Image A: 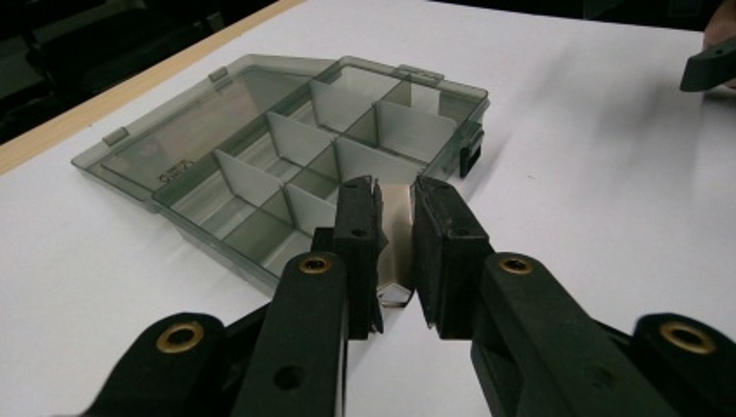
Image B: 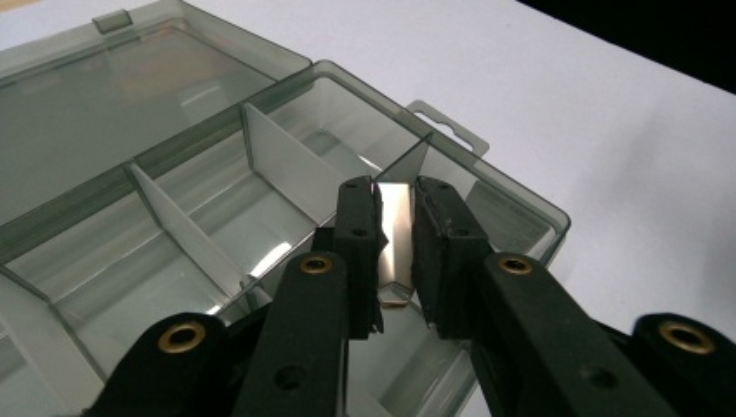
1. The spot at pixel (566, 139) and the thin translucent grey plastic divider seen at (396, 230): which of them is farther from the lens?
the spot at pixel (566, 139)
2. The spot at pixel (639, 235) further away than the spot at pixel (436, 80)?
no
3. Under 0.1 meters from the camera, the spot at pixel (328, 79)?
no
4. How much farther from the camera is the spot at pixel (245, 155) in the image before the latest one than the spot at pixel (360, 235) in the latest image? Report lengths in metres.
0.200 meters
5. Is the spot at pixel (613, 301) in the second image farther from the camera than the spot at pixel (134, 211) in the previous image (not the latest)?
no
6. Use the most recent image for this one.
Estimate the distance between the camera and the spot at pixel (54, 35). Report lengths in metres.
0.210 meters
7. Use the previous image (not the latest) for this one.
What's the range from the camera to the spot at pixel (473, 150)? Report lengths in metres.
0.251 meters
